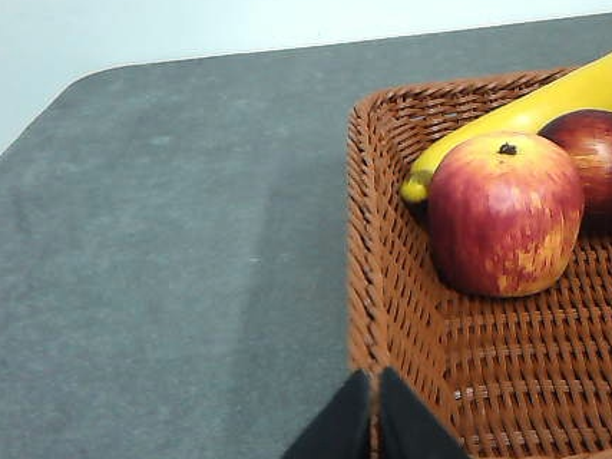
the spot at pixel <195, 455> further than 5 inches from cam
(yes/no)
yes
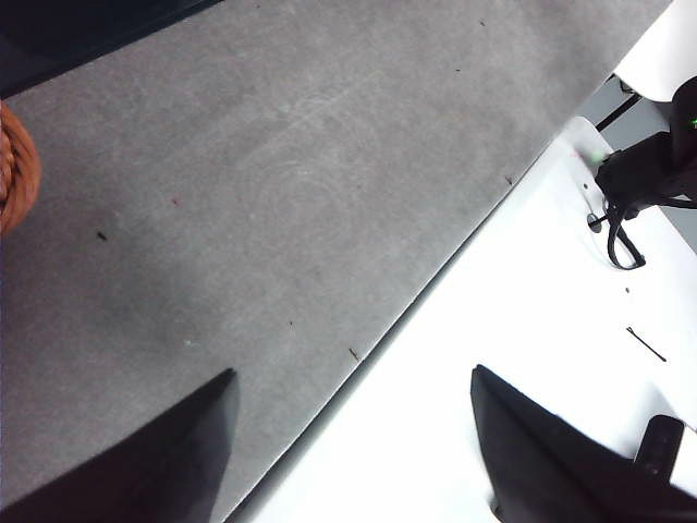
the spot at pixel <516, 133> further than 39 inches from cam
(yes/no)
no
